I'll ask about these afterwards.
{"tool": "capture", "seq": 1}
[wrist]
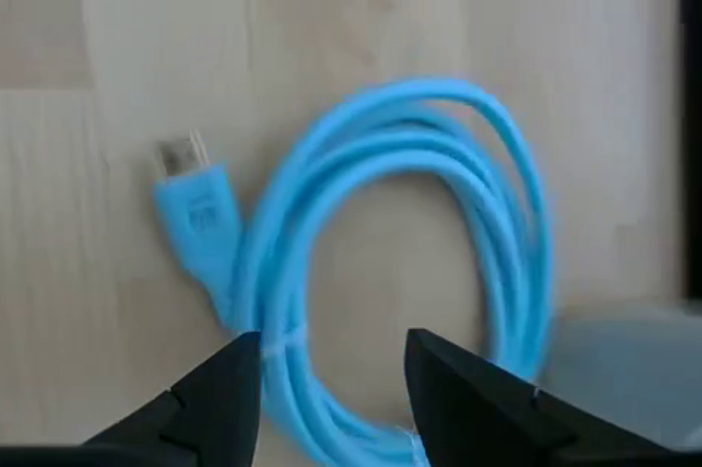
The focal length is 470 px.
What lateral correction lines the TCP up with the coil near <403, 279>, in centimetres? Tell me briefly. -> Just about 3.1 cm right.
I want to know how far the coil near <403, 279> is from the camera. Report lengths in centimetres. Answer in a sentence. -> I'd say 16.9 cm.
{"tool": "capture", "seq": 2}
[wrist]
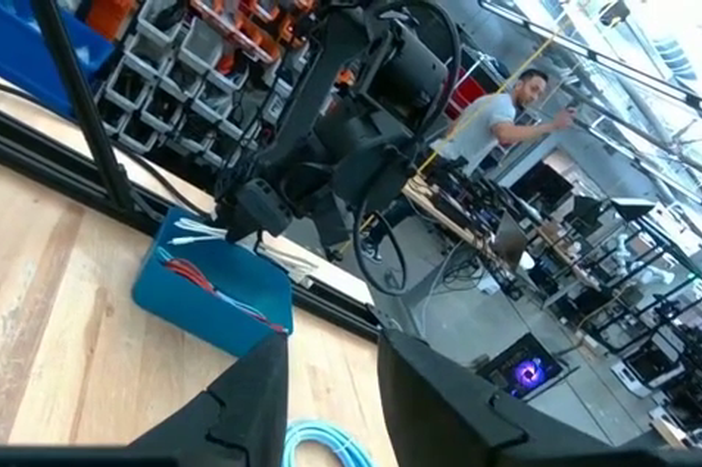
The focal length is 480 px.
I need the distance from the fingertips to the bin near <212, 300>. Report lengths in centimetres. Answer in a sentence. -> The bin near <212, 300> is 41.8 cm away.
